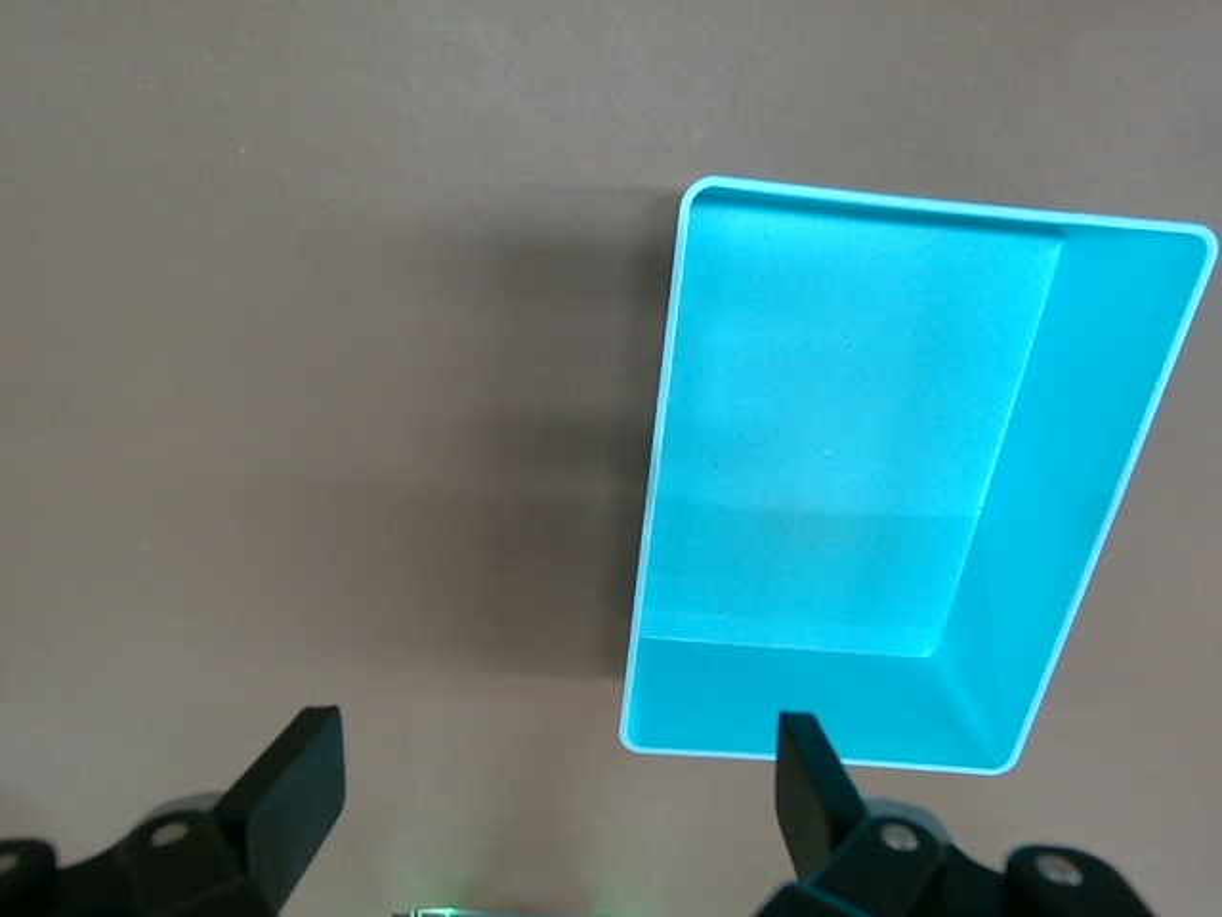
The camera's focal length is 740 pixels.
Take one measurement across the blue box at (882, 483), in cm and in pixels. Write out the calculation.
Real span ~ 25.5 cm
Endpoints: (652, 459), (1116, 509)
Apparent span = sqrt((1116 - 652)**2 + (509 - 459)**2) = 467 px
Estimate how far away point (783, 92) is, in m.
0.40
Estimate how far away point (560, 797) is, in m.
0.58
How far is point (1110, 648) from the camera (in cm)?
53.5
